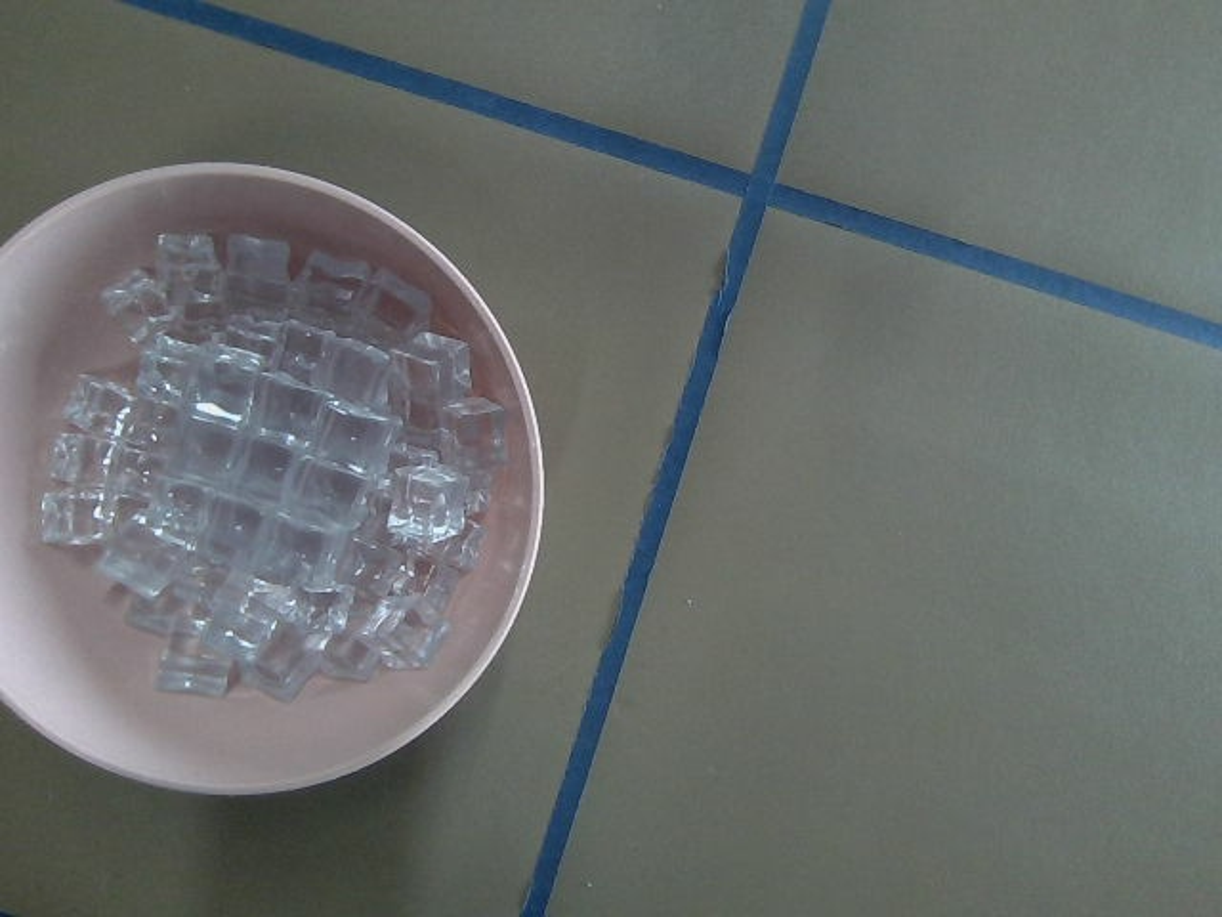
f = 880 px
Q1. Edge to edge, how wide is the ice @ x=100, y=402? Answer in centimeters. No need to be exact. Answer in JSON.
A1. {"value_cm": 2}

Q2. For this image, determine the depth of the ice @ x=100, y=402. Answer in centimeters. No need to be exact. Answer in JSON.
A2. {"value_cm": 33}

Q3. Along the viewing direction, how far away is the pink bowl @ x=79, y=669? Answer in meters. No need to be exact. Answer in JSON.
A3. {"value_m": 0.32}

